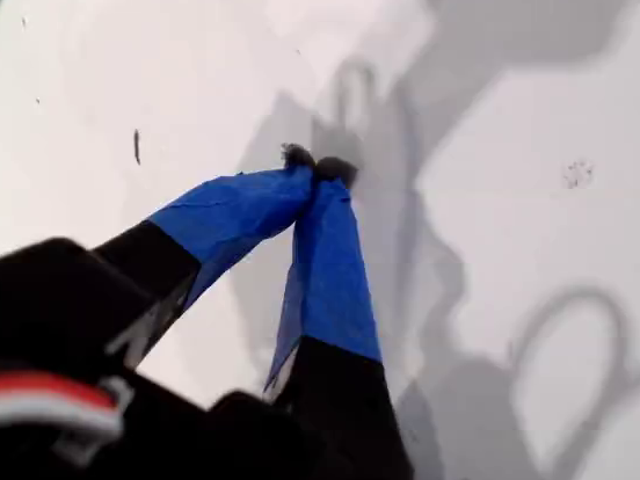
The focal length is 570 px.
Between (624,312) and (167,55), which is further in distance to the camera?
(167,55)

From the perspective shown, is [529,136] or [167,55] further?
[167,55]

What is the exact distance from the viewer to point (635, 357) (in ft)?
0.474

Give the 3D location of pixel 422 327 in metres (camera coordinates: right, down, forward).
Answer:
(0.031, 0.026, 0.172)

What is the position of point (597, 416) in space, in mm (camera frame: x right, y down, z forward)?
(72, 46, 152)

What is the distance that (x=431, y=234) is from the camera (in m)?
0.164

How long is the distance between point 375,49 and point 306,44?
2.3 centimetres

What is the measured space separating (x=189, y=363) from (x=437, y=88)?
0.146m

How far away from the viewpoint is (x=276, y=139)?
183 millimetres

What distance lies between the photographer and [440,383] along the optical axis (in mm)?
173

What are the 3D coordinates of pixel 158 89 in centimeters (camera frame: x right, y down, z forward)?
(-5.8, -5.4, 20.2)

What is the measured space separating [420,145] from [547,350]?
65mm

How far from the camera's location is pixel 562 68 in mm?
137

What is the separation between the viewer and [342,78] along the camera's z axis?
0.167 metres

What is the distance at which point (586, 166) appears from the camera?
0.458ft

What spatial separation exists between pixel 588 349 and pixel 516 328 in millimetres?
18

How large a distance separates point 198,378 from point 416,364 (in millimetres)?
97

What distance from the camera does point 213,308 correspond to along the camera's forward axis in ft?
0.715

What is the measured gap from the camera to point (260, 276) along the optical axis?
203 mm

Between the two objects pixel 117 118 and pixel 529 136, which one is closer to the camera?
pixel 529 136

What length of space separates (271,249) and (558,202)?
93 millimetres
